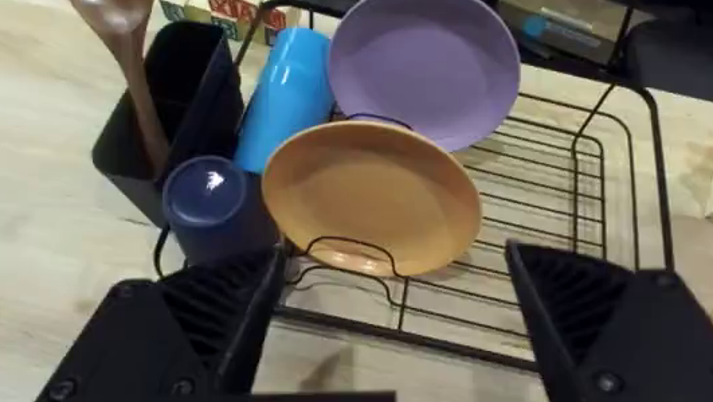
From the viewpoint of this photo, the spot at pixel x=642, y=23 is 128.1cm away.
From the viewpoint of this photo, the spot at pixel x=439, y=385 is 42.4cm away.
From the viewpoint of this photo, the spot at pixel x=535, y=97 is 57.8cm away.
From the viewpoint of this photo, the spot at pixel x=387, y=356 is 43.2cm away.
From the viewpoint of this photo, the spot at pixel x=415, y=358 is 43.3cm away.
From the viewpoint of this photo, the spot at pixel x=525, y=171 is 53.4cm away.
